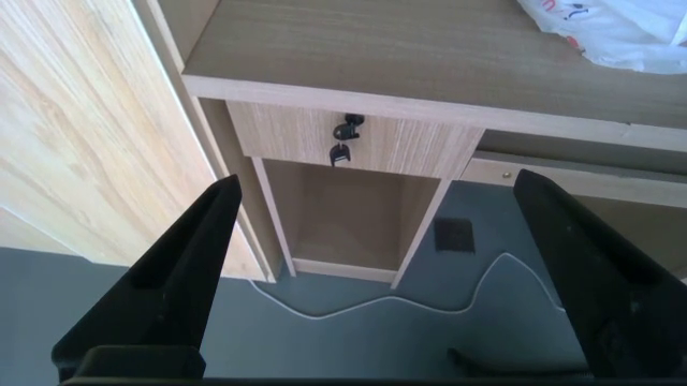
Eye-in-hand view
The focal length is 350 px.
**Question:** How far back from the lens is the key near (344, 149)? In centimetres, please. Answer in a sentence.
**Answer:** In this image, the depth of the key near (344, 149) is roughly 41.4 cm.

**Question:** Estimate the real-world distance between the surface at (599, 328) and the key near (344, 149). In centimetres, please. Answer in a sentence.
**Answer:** The surface at (599, 328) and the key near (344, 149) are 34.5 cm apart.

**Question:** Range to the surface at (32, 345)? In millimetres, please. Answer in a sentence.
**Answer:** Seen from the camera, the surface at (32, 345) lies at a depth of 916 mm.

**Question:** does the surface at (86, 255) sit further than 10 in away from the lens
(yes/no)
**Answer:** Yes.

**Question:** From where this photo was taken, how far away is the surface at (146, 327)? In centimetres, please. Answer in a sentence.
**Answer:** Along the camera's viewing axis, the surface at (146, 327) is 7.3 cm out.

